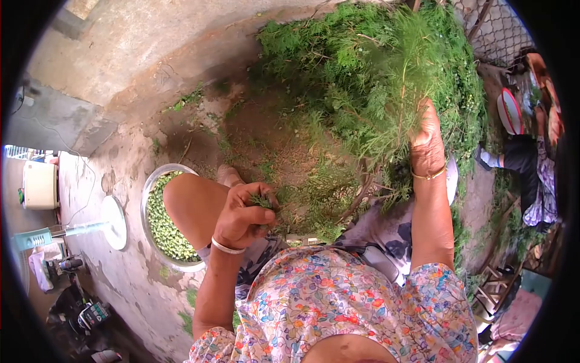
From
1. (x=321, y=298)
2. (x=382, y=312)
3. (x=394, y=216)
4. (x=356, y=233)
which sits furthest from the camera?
(x=356, y=233)

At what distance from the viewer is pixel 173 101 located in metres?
0.799

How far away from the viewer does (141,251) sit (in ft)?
2.701

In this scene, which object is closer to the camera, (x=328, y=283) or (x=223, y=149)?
(x=328, y=283)

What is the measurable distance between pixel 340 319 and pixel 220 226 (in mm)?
215

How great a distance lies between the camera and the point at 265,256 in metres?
0.379

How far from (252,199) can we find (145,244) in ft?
3.384

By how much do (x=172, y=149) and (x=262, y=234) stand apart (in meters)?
0.802

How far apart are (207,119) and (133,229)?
2.767ft

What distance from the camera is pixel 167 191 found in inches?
12.31

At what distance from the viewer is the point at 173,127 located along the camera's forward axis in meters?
0.809

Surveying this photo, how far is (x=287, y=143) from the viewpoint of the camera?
735 mm

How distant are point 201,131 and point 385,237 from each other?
843mm

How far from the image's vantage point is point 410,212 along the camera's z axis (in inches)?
11.09

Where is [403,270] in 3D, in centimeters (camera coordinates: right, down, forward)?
(24.1, 18.4, 29.2)

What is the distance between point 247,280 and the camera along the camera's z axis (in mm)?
354

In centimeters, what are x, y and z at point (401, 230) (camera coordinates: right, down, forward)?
(22.3, 9.5, 29.8)

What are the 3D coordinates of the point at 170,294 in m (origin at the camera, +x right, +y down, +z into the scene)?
(-0.689, 0.676, 0.792)

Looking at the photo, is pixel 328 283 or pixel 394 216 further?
pixel 394 216

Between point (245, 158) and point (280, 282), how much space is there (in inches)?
22.95

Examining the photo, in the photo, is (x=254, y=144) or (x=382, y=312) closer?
(x=382, y=312)

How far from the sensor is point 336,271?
0.897ft

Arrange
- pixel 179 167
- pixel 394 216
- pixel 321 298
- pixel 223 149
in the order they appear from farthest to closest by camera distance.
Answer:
pixel 223 149
pixel 179 167
pixel 394 216
pixel 321 298
